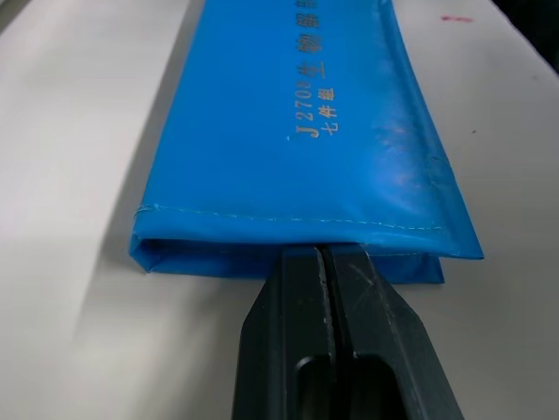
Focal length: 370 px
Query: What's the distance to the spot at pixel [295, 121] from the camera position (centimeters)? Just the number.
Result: 11.1
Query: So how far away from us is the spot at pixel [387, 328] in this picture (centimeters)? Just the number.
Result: 6.1
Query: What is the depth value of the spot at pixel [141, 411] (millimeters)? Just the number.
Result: 81
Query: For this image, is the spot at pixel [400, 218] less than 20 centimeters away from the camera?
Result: yes
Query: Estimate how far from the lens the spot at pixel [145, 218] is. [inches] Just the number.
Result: 3.4
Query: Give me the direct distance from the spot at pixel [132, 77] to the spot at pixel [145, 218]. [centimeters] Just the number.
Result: 9.6
